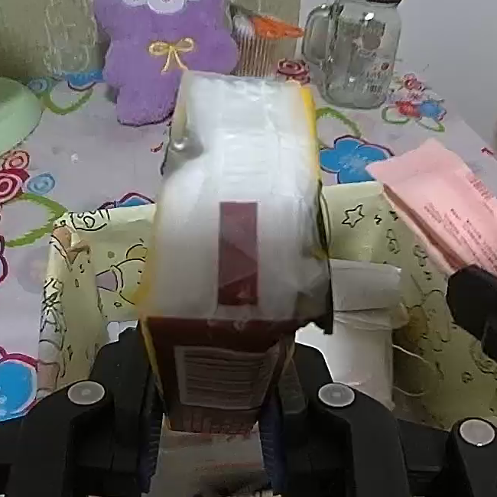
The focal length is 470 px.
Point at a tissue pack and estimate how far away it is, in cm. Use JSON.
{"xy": [238, 215], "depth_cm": 6.3}
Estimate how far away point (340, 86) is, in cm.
48.5
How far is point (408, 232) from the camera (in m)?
0.24
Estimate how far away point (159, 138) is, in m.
0.45
